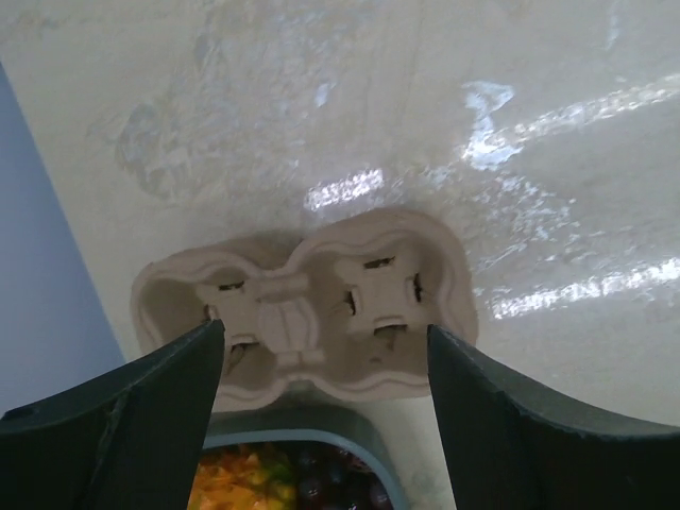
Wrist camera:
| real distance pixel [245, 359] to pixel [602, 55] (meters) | 0.305 |
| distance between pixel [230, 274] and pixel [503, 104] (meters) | 0.210 |
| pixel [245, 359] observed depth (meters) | 0.288 |
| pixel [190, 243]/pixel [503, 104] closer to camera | pixel [503, 104] |
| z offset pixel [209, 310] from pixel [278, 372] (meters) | 0.040 |
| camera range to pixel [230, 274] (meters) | 0.263 |
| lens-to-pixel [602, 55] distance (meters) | 0.256 |
